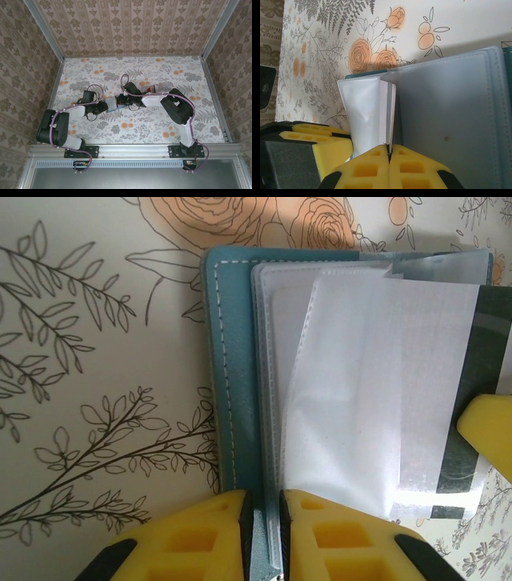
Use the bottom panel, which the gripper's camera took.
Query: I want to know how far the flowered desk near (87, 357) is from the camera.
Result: Roughly 2.6 inches
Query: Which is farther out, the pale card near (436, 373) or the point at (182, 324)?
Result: The pale card near (436, 373)
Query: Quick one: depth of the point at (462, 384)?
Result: Roughly 4.2 inches
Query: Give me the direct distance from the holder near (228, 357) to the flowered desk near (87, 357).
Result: Roughly 1.3 inches
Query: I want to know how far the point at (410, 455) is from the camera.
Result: Roughly 4.5 inches
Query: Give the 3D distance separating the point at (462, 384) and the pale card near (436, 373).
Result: Roughly 0.4 inches
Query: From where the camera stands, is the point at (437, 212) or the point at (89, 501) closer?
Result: The point at (89, 501)
